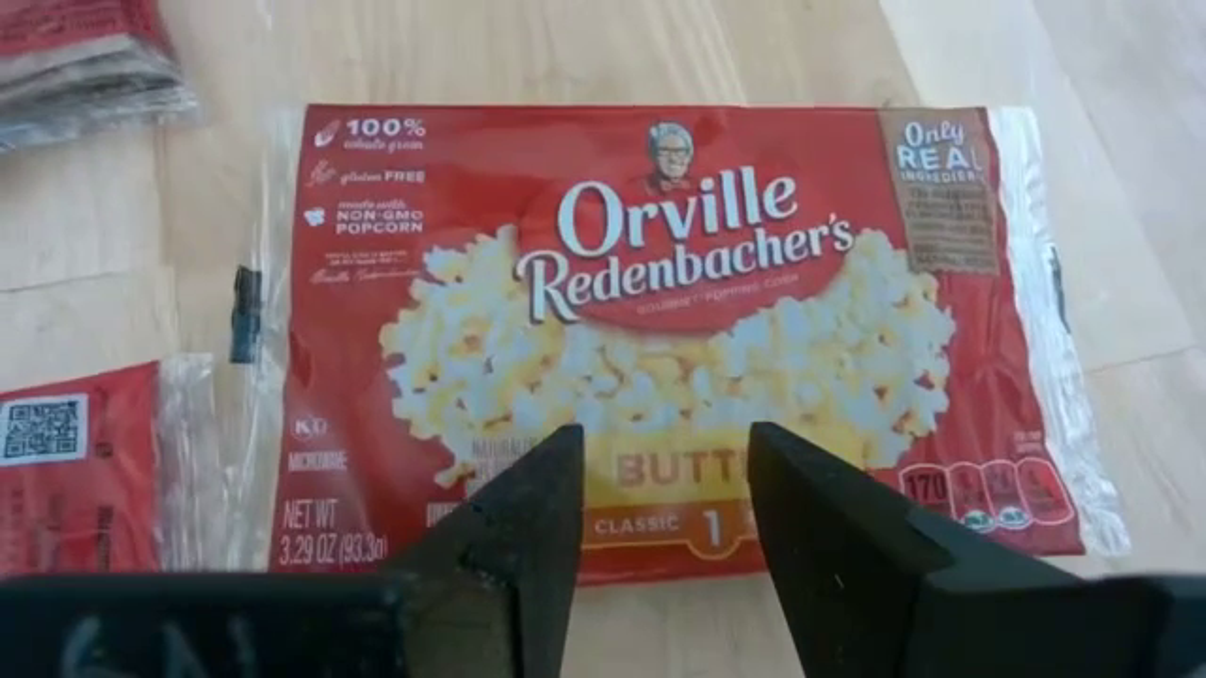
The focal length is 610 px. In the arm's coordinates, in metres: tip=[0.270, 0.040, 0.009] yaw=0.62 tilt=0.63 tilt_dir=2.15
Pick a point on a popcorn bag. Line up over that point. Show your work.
Popcorn bag: at (679, 321)
Where the gripper would land: (660, 448)
Error right in the image ~ 0.004 m
Error up in the image ~ 0.026 m
Image right, in the arm's axes = (cos(yaw), sin(yaw)) = (cos(0.62), sin(0.62)) = (0.814, 0.581)
Image up, in the arm's axes = (-sin(yaw), cos(yaw)) = (-0.581, 0.814)
Move = error right * image right + error up * image up = 0.004 * (0.814, 0.581) + 0.026 * (-0.581, 0.814) = (-0.012, 0.023) m
Target = tip + move = (0.270, 0.040) + (-0.012, 0.023) = (0.258, 0.063) m
Length of the move = sqrt((-0.012)**2 + 0.023**2) = 0.026 m
Lined up to begin with (within 0.02 m)? 0.026 >= 0.02, so no
